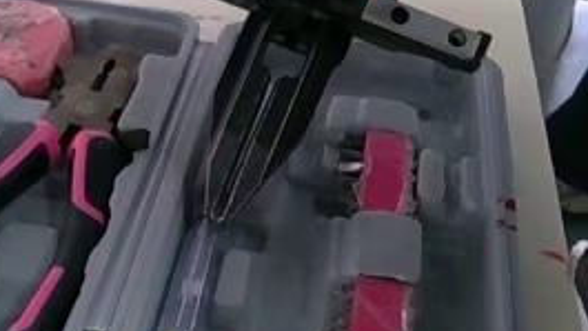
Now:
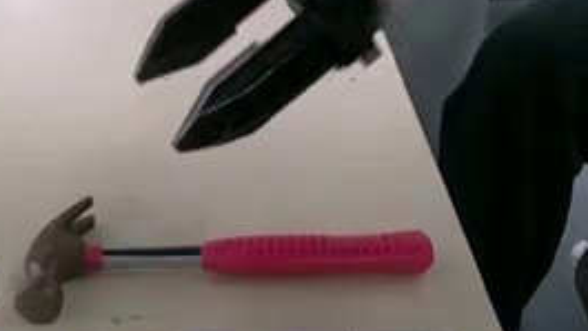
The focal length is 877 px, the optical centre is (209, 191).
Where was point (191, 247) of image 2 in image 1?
out of view
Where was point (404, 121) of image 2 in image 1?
out of view
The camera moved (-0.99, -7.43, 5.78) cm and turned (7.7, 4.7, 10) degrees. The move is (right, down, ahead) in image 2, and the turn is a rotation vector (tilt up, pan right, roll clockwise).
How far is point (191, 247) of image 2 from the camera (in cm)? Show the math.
In image 1: out of view, so can't triangulate
Estimated depth ≈ 38.9 cm
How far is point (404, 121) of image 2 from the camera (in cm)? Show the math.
In image 1: out of view, so can't triangulate
Estimated depth ≈ 47.4 cm
